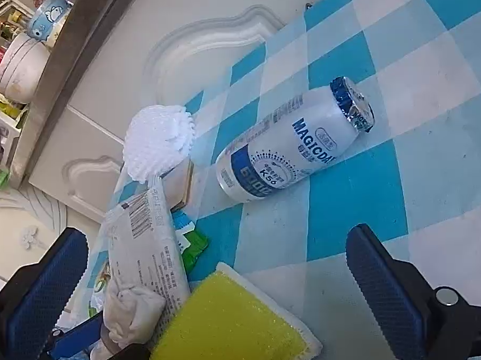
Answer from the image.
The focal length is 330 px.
With x increasing to the right across the image, is the x-coordinate of the small white bottle at pixel <310, 131> greater than that of the yellow sponge?
Answer:
yes
To give the small white bottle at pixel <310, 131> more sideways clearance from the yellow sponge, which way should the small white bottle at pixel <310, 131> be slid in the image, left or right?
Answer:
right
